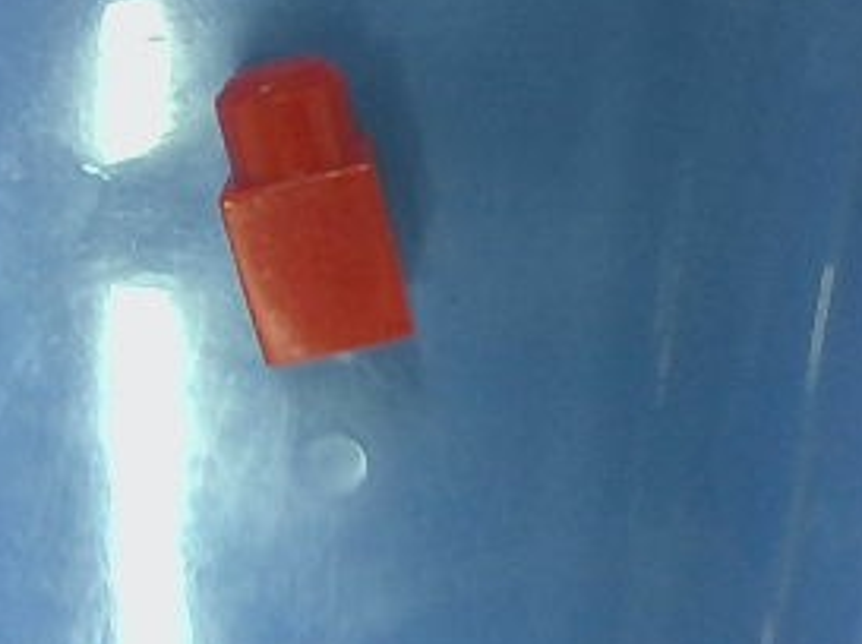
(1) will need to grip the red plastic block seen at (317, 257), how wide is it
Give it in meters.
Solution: 0.031
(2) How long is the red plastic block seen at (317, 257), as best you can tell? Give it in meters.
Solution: 0.057
